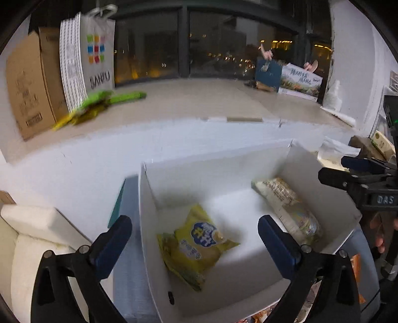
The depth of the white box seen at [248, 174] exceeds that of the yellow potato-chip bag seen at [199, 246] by 3.9 inches.
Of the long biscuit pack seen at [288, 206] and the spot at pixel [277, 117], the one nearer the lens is the long biscuit pack seen at [288, 206].
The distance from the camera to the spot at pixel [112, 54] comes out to 19.6 inches.
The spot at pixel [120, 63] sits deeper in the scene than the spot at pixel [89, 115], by 10.0 inches.
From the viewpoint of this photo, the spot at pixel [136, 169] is 13.3 inches away.
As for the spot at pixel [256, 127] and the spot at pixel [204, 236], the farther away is the spot at pixel [256, 127].
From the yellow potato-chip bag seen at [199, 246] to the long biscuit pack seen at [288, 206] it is 6.8 inches.
